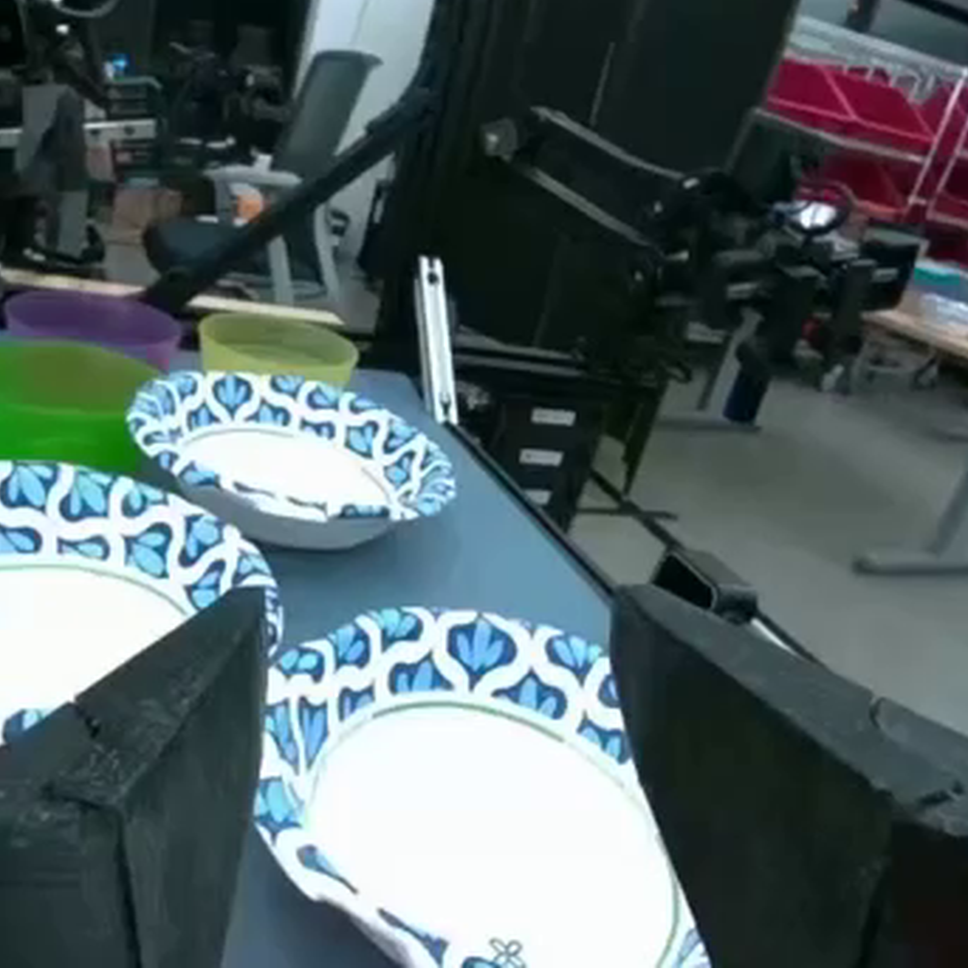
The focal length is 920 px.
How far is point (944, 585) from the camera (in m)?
2.91
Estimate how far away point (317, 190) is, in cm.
74.9
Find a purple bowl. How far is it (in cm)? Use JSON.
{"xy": [114, 323], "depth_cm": 66.4}
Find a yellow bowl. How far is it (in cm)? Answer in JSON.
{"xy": [266, 345], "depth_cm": 71.1}
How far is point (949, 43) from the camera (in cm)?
489.8
